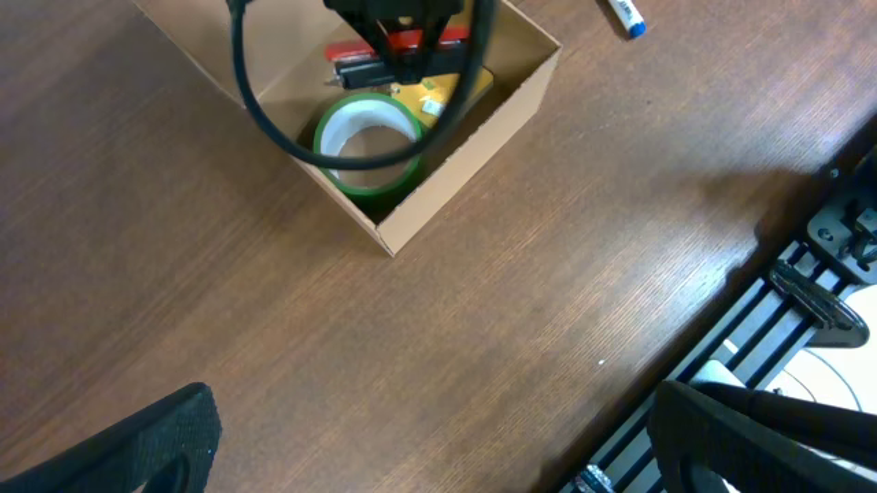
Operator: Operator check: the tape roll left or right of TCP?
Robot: Left for the tape roll.
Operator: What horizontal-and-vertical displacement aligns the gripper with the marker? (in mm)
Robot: About 186 mm right and 70 mm up.
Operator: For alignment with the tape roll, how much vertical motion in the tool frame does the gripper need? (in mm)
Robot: Looks like 8 mm up.
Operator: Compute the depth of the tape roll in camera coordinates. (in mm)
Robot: Around 385 mm.
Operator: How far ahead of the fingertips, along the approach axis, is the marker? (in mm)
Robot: 399 mm in the pointing direction.
